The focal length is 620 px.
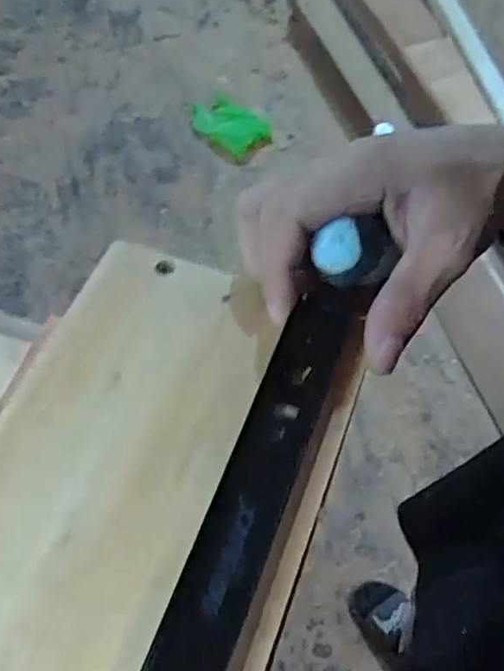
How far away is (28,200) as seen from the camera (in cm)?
170.1

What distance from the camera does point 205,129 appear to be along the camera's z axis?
5.750 feet

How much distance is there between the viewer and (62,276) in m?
1.53

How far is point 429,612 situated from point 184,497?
33.3 cm

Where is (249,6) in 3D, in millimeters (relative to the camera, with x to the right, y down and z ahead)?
(0, -1003, 2021)

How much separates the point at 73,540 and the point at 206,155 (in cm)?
162.5

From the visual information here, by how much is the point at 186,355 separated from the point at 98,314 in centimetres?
3.9

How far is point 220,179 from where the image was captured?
68.80 inches

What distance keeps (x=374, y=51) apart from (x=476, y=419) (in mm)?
936

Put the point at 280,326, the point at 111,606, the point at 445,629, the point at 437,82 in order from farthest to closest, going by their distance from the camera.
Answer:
the point at 437,82, the point at 445,629, the point at 280,326, the point at 111,606

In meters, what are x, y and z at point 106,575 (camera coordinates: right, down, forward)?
(-0.047, 0.078, 0.197)

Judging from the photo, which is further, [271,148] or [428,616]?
[271,148]

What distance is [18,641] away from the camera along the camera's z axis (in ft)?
0.61

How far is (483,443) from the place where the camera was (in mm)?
1243

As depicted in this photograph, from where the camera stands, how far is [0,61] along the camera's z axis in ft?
6.28

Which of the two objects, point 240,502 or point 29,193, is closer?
point 240,502

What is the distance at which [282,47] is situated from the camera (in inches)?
81.18

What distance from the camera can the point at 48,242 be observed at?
1580 mm

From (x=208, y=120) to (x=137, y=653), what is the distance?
5.645 ft

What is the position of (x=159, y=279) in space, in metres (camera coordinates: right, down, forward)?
(-0.038, -0.022, 0.264)

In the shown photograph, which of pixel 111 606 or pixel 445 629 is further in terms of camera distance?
pixel 445 629

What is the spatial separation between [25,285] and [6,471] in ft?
4.56

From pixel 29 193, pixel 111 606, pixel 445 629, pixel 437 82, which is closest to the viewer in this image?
pixel 111 606
